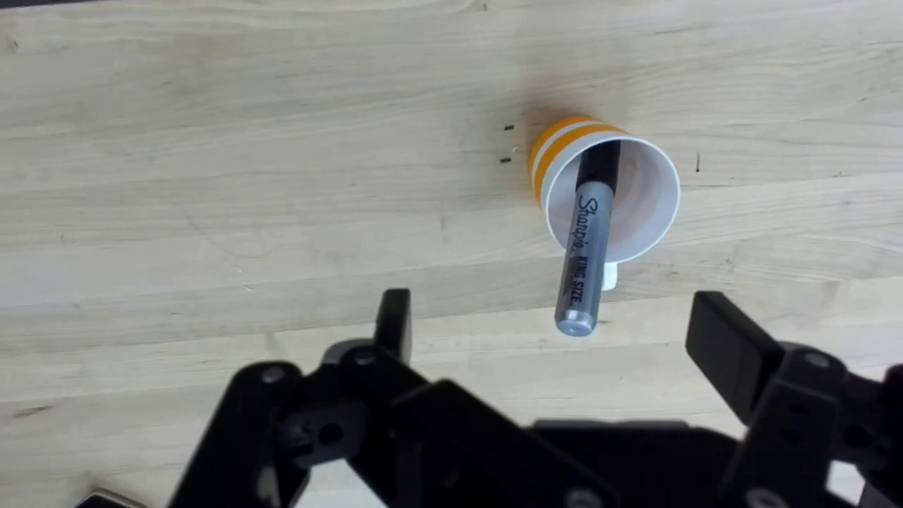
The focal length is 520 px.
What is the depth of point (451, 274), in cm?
38.3
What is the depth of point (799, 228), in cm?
37.7
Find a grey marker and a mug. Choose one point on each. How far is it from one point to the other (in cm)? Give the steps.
Grey marker: pixel (597, 173), depth ≈ 29.4 cm
Mug: pixel (647, 196), depth ≈ 30.6 cm
Difference in the image plane ≈ 3.5 cm
Depth difference = 30.6 - 29.4 = 1.2 cm
Straight-line distance = √(difference in the image plane² + depth difference²) = √(3.5² + 1.2²) = 3.7 cm
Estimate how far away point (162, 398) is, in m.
0.42
